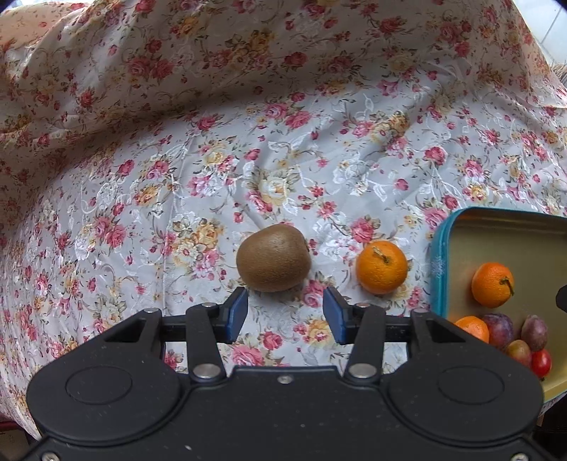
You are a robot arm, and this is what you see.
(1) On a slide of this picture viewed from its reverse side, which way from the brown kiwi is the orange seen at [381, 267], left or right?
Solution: Left
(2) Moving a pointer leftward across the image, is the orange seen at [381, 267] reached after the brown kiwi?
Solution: No
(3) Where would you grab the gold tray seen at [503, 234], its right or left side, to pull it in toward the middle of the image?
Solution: Left
